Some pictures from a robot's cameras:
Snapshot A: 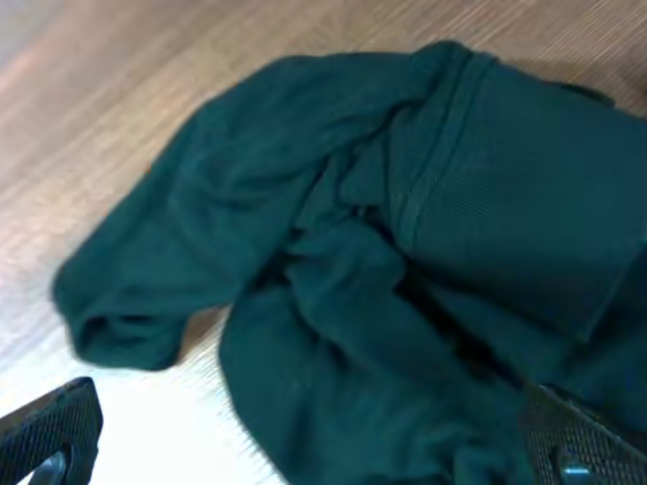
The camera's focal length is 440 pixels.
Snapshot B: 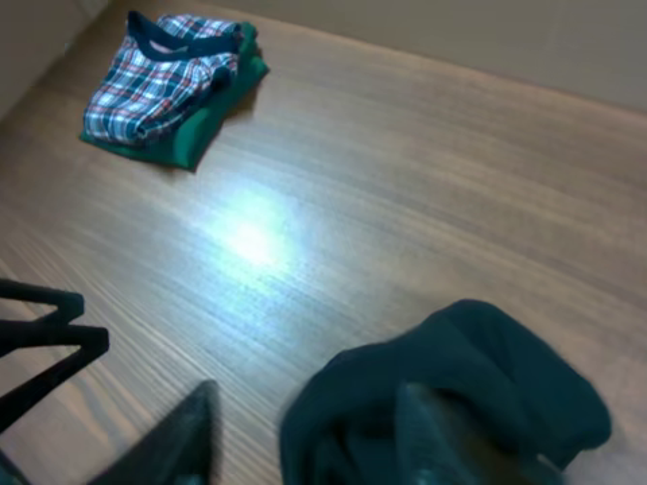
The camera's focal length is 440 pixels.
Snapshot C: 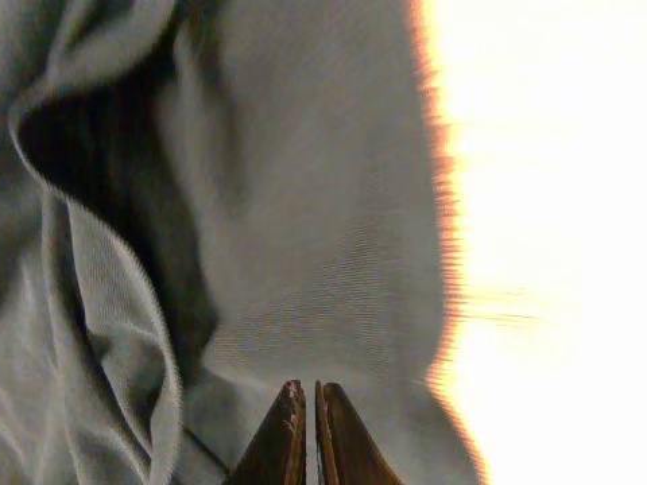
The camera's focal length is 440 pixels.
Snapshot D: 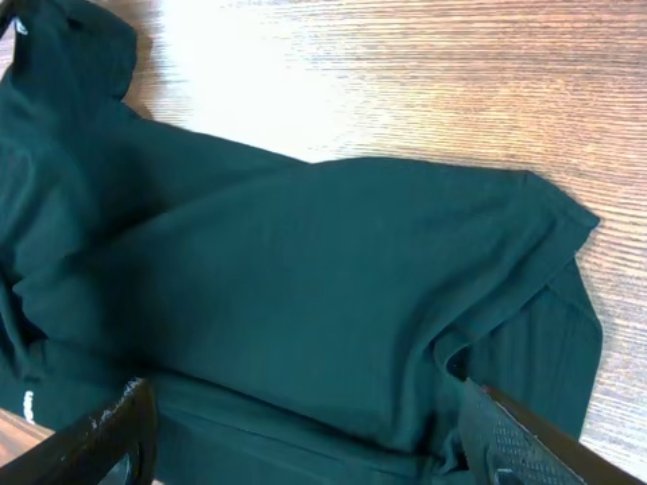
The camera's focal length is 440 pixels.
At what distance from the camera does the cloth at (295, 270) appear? About 11.9 inches.
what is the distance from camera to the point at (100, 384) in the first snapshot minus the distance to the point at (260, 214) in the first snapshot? Roughly 2.4 inches farther from the camera.
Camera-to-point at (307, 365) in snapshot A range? I'd estimate 7.1 inches.
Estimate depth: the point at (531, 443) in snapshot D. It's 2.6 inches away.
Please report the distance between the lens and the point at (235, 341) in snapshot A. That's 7.9 inches.
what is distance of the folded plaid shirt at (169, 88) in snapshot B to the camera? 25.0 inches.
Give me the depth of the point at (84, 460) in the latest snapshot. That's 2.5 inches.
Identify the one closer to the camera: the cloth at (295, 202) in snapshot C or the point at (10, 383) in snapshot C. It looks like the cloth at (295, 202) in snapshot C is nearer.
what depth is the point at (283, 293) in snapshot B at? 20.8 inches from the camera.
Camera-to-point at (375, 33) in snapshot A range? Looks like 10.3 inches.
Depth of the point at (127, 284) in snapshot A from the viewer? It's 8.6 inches away.
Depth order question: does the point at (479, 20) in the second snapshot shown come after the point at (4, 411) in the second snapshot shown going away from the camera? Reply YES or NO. YES
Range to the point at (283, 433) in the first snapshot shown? The point at (283, 433) in the first snapshot shown sits about 7.0 inches away.
